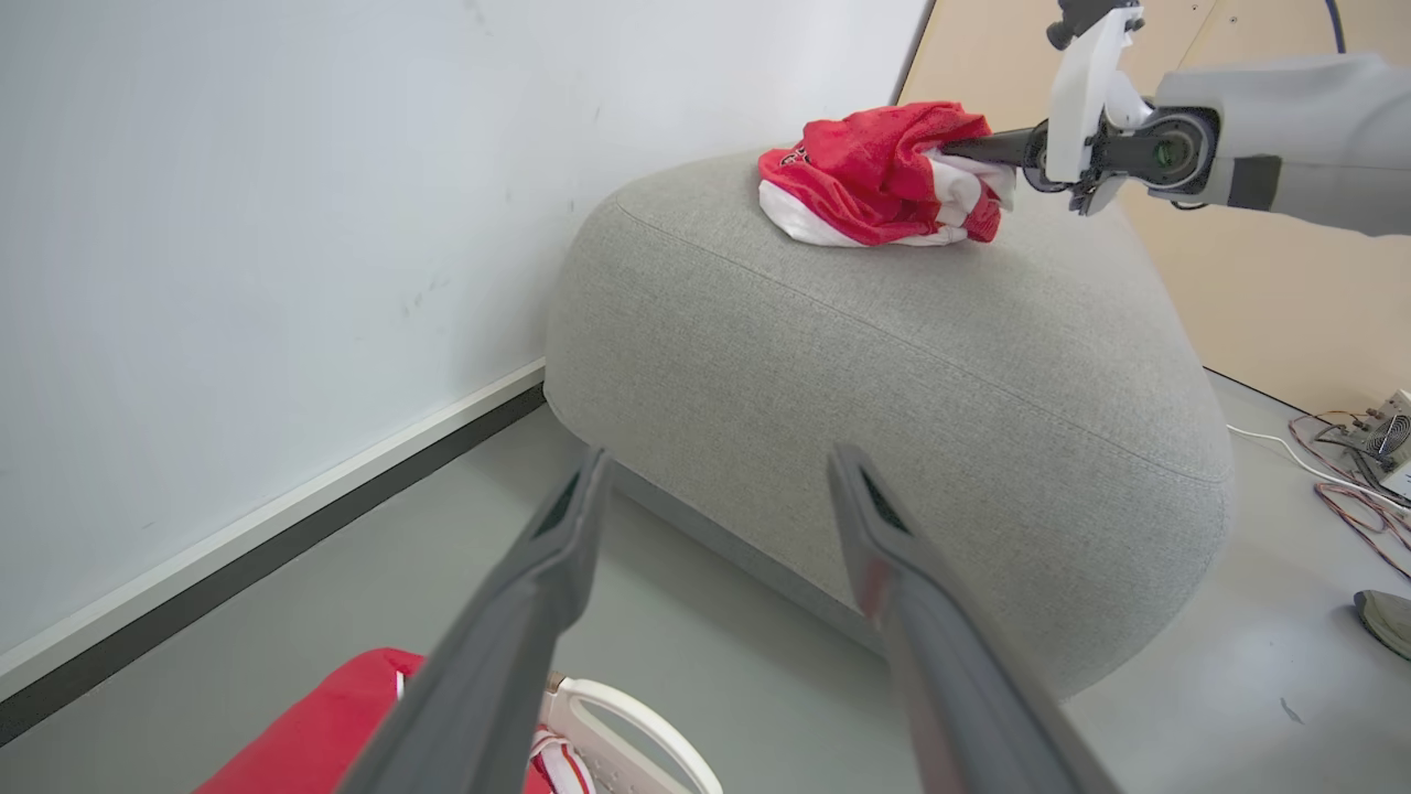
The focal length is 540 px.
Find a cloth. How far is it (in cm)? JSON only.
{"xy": [864, 185], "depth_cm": 39.7}
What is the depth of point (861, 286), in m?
0.399
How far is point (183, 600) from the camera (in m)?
0.411
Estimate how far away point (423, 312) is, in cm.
50.2
